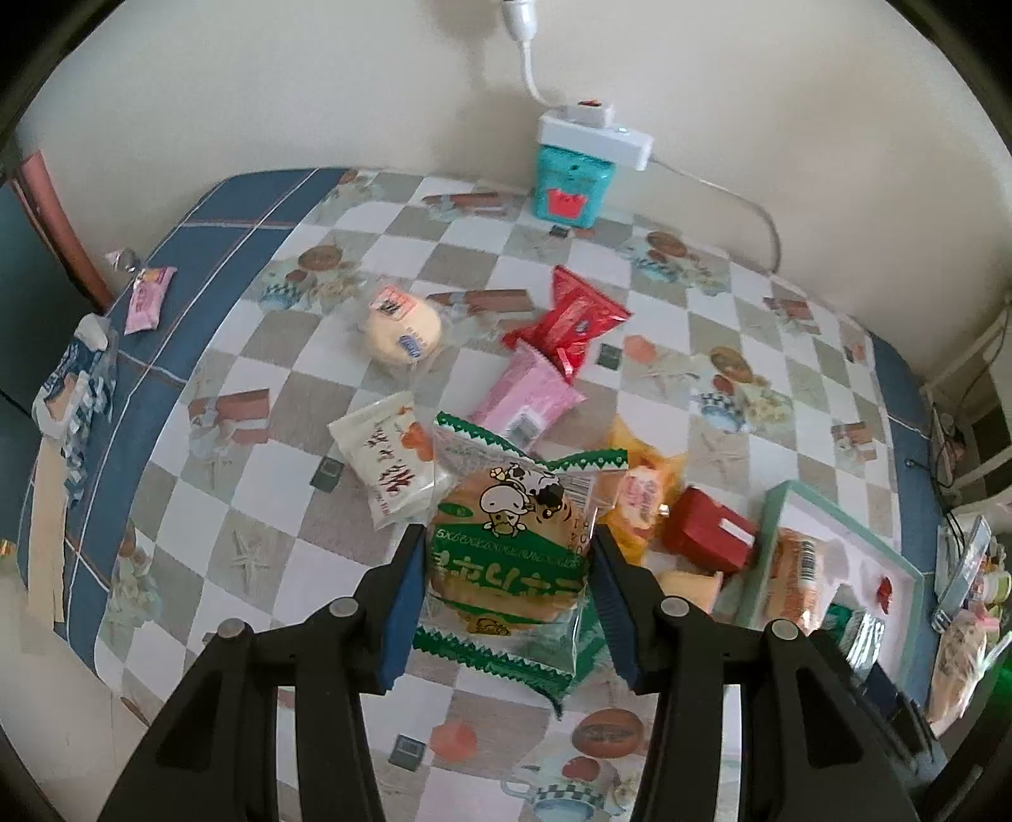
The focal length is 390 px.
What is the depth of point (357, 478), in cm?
25.8
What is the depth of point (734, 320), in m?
0.358
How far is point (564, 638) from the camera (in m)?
0.108
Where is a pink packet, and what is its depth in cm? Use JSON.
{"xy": [532, 395], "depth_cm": 25.5}
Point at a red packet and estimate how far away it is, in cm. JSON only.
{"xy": [581, 315], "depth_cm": 27.6}
